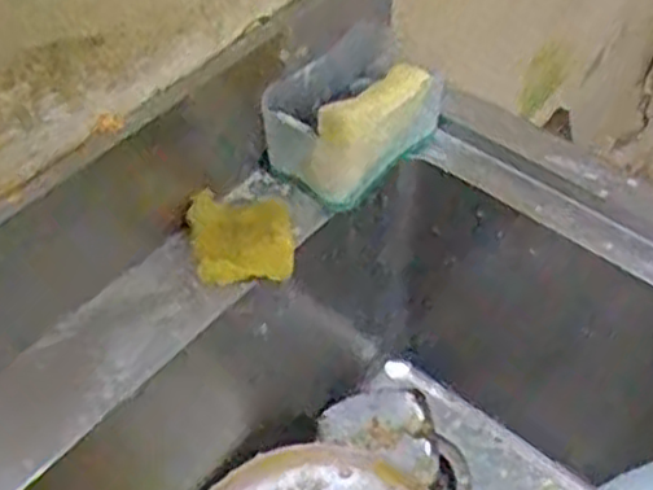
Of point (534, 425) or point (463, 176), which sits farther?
point (534, 425)

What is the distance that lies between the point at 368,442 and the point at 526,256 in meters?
0.281

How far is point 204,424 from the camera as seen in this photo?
873 mm

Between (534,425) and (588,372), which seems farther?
(534,425)

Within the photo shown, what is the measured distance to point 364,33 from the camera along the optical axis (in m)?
0.780

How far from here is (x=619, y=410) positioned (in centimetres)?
80.3

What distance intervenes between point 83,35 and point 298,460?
0.453 meters

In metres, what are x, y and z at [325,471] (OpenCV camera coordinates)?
(-0.001, 0.206, 0.837)

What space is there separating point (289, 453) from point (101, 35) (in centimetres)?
44.5

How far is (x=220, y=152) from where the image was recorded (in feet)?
2.467

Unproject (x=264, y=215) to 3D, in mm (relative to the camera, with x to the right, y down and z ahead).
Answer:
(-46, -22, 691)

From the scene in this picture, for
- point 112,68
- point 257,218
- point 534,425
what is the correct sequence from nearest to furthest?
point 112,68 < point 257,218 < point 534,425

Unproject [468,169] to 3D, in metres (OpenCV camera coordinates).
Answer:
(0.116, -0.062, 0.746)

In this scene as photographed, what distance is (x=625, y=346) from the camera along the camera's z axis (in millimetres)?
748

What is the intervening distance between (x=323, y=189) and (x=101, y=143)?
0.565 ft

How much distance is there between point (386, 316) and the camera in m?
0.924

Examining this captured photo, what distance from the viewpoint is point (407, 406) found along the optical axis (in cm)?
93.9

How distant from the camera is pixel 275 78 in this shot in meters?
0.703

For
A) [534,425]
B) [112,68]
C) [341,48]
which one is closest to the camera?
[112,68]

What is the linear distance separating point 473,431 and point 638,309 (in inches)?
10.89

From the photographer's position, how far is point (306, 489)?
0.825m

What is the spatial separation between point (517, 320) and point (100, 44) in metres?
0.442

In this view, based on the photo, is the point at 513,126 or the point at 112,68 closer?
the point at 112,68
